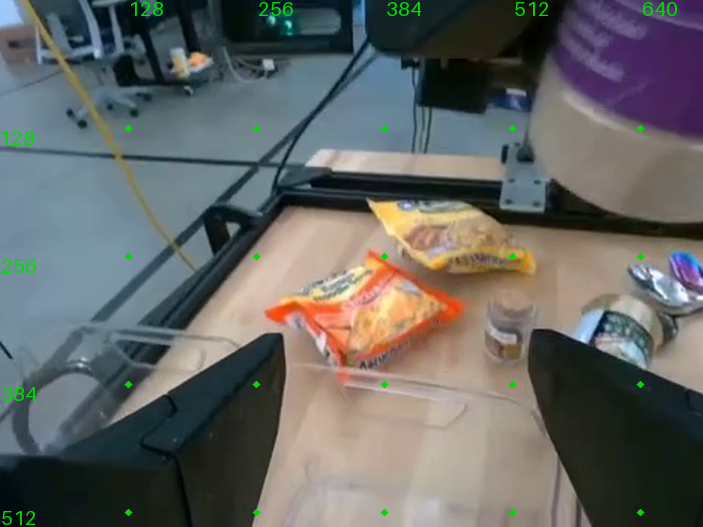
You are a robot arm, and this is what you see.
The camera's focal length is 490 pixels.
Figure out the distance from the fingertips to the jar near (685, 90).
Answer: 7.0 centimetres.
